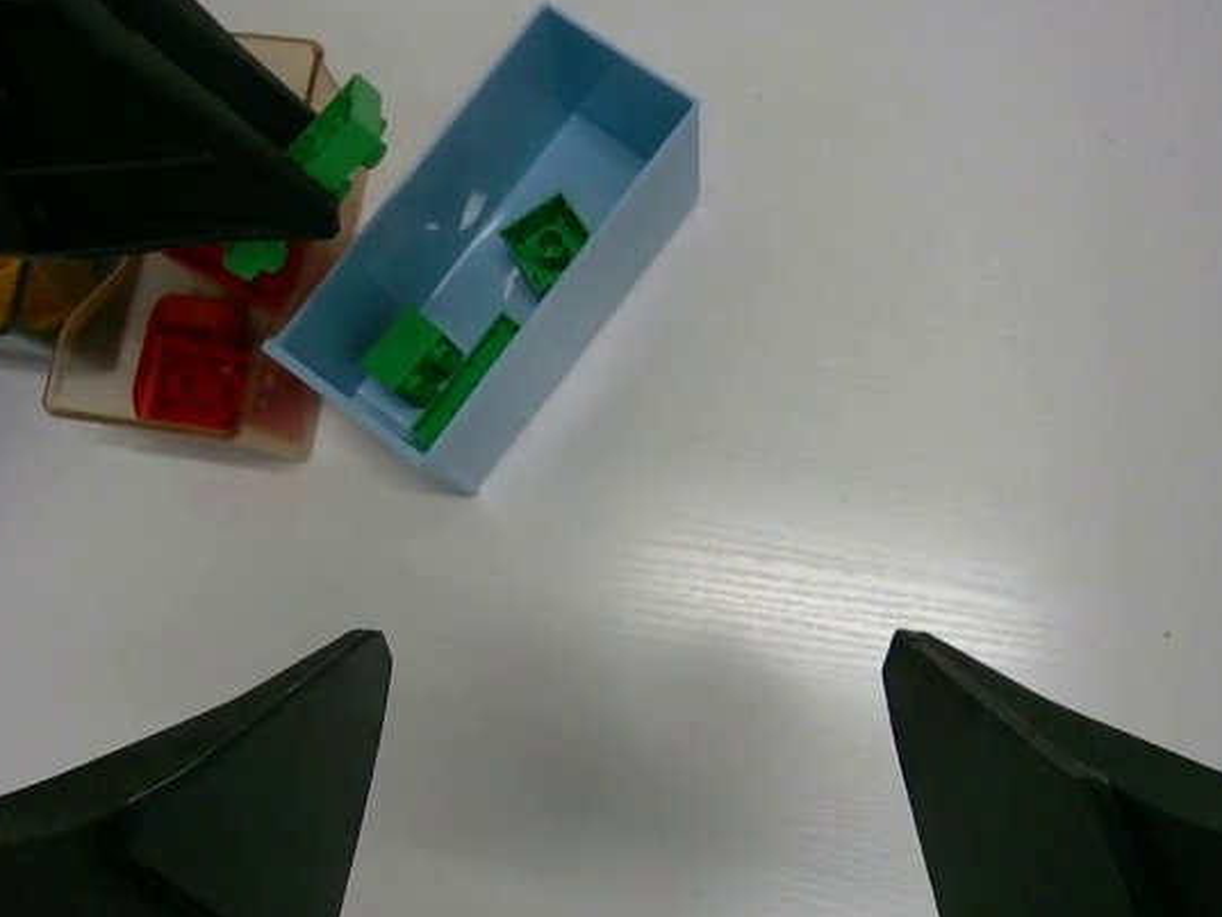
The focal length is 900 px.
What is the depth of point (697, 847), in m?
0.357
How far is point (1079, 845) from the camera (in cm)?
8.2
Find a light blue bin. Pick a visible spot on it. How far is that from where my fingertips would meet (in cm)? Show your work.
Where the fingertips would meet: at (634, 644), depth: about 14.9 cm
Light blue bin: at (567, 117), depth: about 39.5 cm
Forward = object depth - fingertip depth = 39.5 - 14.9 = 24.6 cm
Right of the fingertips: about -3.4 cm
Down from the fingertips: about -19.7 cm
Distance = sqrt(forward^2 + right^2 + down^2) = sqrt(24.6^2 + (-3.4)^2 + (-19.7)^2) = 31.7 cm
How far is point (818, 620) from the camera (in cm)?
36.5
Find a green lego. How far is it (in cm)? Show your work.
Location: (547, 240)
Opposite edges: (516, 265), (581, 222)
Span in the image = sqrt((581 - 516)^2 + (265 - 222)^2) = 78 px
Real span: about 3.2 cm
Depth = focal length * real span / span in the image = 900 * 3.2 / 78 = 36.9 cm
